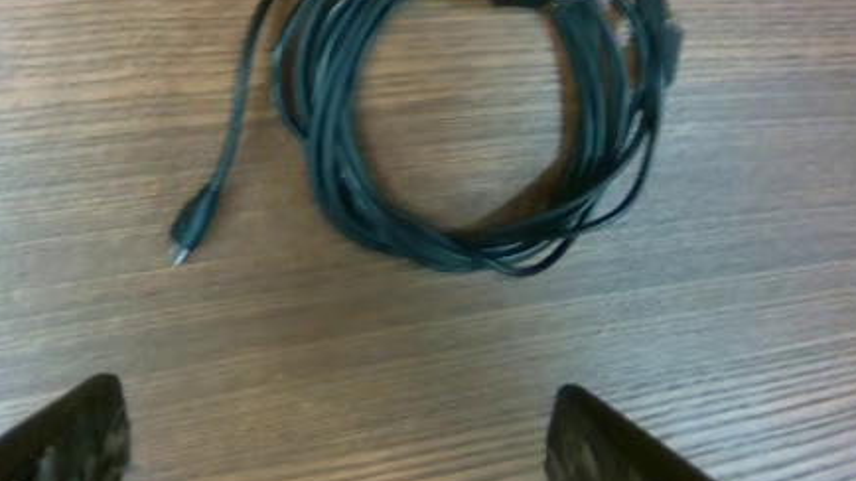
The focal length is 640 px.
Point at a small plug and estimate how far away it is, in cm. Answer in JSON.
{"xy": [194, 221], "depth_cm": 20.5}
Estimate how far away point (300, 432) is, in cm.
22.7
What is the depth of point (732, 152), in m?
0.257
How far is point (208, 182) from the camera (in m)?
0.207
